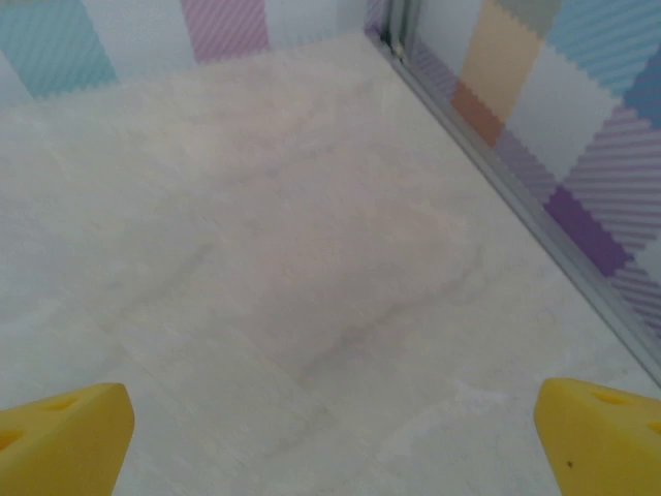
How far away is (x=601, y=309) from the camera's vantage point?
0.939 feet

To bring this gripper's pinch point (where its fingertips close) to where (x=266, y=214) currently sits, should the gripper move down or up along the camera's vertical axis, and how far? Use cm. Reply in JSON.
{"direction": "up", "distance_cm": 6.3}

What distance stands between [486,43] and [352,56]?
0.468 ft

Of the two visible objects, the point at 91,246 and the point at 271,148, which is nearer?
the point at 91,246

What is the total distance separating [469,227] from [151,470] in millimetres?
274

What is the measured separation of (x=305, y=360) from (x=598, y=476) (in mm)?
202

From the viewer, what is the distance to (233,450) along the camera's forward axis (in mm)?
233

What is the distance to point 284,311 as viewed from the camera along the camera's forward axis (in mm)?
282

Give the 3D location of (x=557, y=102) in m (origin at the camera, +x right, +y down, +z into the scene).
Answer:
(0.201, -0.127, 0.350)

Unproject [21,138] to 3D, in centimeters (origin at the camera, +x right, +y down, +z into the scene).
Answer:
(-28.6, -10.4, 37.8)

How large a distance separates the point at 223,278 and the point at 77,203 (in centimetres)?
15.0

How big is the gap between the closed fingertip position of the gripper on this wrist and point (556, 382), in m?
0.05

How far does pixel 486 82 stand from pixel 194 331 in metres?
0.38

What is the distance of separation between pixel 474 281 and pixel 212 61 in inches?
14.48

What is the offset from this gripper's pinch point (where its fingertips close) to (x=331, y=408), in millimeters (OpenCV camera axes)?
(2, 62, 153)

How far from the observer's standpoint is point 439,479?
0.23 meters

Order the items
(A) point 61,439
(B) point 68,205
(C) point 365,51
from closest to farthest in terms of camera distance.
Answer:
(A) point 61,439
(B) point 68,205
(C) point 365,51

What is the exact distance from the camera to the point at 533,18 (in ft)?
1.14

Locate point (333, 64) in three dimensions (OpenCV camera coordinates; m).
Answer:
(0.008, -0.205, 0.449)

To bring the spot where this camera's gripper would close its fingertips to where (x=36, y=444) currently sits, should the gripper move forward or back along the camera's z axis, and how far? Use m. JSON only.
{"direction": "back", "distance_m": 0.028}

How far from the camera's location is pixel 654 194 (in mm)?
296

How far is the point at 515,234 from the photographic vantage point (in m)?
0.32

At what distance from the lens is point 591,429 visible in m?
0.07

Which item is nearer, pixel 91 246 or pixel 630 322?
pixel 630 322

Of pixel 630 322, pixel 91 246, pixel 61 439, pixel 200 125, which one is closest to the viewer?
pixel 61 439

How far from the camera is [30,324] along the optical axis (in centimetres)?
27.4

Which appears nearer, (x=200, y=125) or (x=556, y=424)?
(x=556, y=424)
